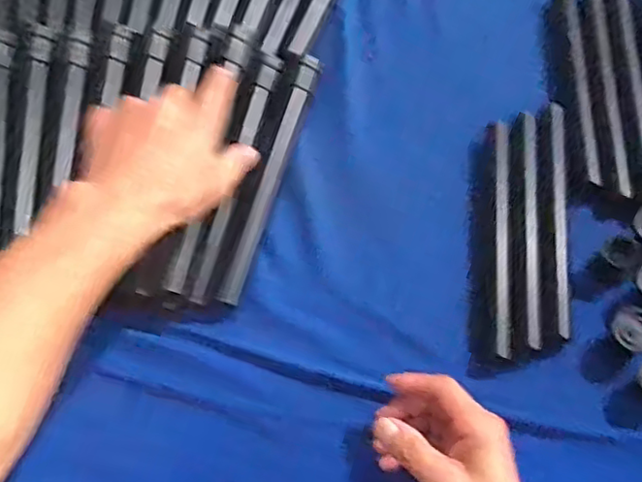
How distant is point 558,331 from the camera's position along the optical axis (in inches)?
17.60

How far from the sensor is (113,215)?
441mm

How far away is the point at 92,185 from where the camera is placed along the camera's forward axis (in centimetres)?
44.3

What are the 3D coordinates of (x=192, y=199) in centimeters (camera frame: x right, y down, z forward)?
(-9.0, -2.6, 48.8)

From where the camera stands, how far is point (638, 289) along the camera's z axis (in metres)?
0.437

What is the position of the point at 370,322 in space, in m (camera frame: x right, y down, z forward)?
(0.046, 0.073, 0.528)

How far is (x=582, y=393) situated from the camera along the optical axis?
0.441 m

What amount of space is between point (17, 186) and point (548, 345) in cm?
46.1

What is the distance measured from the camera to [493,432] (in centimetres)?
38.3

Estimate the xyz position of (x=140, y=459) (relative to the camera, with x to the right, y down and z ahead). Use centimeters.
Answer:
(-14.7, 18.5, 51.7)

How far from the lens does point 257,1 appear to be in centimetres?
62.4

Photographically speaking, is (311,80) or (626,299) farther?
(311,80)

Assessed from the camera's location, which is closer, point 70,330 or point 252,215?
point 70,330

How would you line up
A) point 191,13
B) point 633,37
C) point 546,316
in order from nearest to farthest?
point 546,316 < point 633,37 < point 191,13

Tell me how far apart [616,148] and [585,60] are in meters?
0.091

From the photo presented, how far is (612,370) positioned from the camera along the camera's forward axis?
430 mm

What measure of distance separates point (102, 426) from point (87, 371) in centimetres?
4.6

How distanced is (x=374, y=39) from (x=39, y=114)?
0.305 meters

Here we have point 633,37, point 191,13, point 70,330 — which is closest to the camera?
point 70,330

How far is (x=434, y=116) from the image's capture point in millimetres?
584

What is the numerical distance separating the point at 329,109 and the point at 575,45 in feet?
0.766

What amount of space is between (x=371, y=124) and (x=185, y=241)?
0.201m

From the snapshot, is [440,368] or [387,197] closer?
[440,368]
